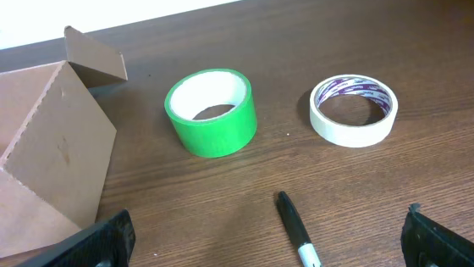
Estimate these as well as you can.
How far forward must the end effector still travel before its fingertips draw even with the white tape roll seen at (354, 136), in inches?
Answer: 6.6 inches forward.
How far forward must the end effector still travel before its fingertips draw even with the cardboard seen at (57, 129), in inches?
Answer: 5.4 inches forward.
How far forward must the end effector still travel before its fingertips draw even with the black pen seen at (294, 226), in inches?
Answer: 3.6 inches forward.
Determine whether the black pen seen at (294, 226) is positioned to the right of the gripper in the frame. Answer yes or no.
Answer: yes
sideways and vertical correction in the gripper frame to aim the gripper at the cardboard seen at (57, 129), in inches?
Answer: Go 7.1 inches left and 1.2 inches down.
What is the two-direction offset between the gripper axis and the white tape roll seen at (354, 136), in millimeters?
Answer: It's 83 millimeters right and 53 millimeters down.
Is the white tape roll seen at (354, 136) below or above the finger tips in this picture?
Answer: The white tape roll seen at (354, 136) appears above the finger tips in the picture.
